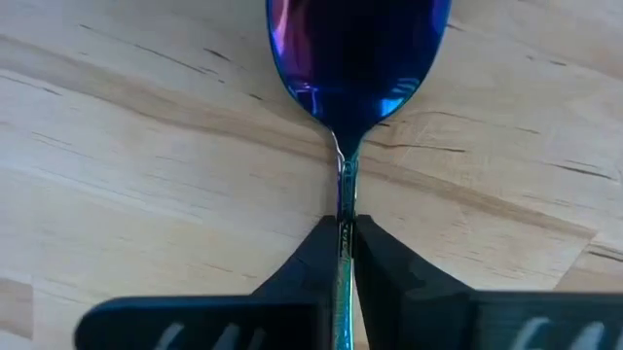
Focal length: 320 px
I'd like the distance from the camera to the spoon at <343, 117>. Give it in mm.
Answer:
about 80 mm
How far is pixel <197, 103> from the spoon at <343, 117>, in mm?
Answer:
about 37 mm
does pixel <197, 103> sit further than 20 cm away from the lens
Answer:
no
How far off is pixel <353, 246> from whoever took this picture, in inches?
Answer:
about 3.7 in
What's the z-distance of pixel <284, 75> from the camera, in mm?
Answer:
about 77 mm
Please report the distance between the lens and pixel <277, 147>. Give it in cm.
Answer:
about 8.4 cm
